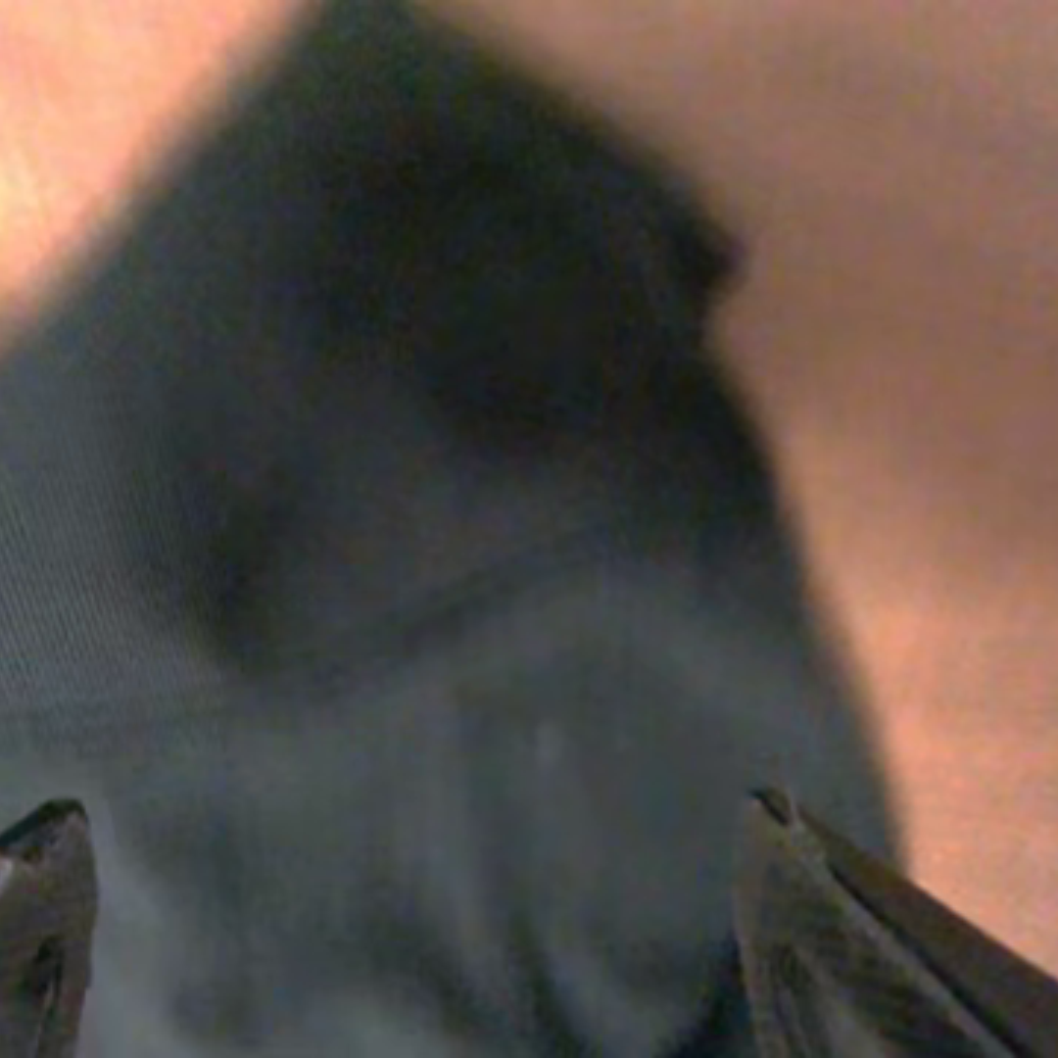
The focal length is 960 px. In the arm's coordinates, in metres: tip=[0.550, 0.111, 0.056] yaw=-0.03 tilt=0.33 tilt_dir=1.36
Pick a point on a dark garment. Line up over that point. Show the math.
Dark garment: at (318, 577)
Where the gripper would land: (385, 717)
Gap right in the picture ≈ -0.010 m
Gap up in the picture ≈ 0.022 m
Picture right, in the arm's axes = (cos(yaw), sin(yaw)) = (cos(-0.03), sin(-0.03)) = (1.000, -0.030)
Picture up, in the arm's axes = (-sin(yaw), cos(yaw)) = (0.030, 1.000)
Move = gap right * picture right + gap up * picture up = -0.010 * (1.000, -0.030) + 0.022 * (0.030, 1.000) = (-0.009, 0.022) m
Target = tip + move = (0.550, 0.111) + (-0.009, 0.022) = (0.541, 0.133) m
Distance to move = sqrt((-0.009)^2 + 0.022^2) = 0.024 m
Lined up before moving (within 0.02 m)? 0.024 >= 0.02, so no
